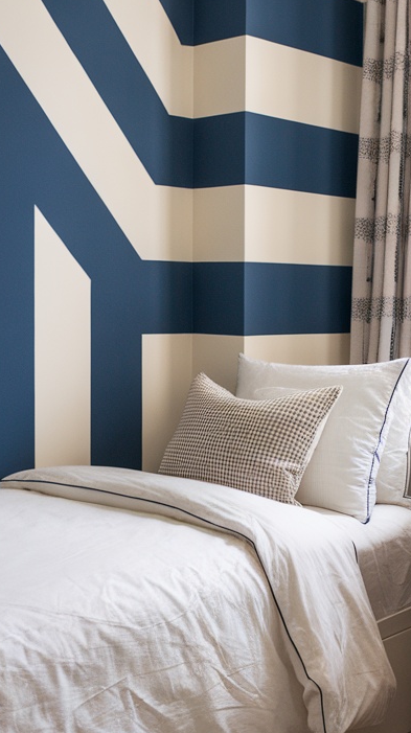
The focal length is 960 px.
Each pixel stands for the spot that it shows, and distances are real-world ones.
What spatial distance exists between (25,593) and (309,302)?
1.80 m

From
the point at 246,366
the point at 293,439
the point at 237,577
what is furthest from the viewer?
the point at 246,366

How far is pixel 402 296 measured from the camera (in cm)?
306

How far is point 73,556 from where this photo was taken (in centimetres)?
182

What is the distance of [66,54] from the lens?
2.71m

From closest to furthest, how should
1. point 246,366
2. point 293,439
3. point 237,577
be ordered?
1. point 237,577
2. point 293,439
3. point 246,366

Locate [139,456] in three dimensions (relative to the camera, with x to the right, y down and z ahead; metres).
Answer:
(-0.20, 0.28, 3.00)

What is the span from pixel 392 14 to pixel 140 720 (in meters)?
2.35

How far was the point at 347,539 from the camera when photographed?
2.17 metres

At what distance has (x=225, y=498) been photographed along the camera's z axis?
2108mm

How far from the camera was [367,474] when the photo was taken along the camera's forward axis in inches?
96.3

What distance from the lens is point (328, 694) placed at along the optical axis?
1887mm

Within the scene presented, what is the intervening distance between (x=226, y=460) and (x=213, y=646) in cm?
72

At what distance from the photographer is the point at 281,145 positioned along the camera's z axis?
307cm

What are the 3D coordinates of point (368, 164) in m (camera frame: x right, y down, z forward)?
(0.54, -0.66, 3.14)

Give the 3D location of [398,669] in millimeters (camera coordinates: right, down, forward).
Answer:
(477, 746, 2379)

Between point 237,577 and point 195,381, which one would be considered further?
point 195,381

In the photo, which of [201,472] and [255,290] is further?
[255,290]

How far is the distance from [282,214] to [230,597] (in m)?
1.57

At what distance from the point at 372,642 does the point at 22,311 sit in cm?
128

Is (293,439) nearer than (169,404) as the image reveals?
Yes

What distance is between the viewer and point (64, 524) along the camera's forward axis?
6.79 feet

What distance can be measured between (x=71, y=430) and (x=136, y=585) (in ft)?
3.68
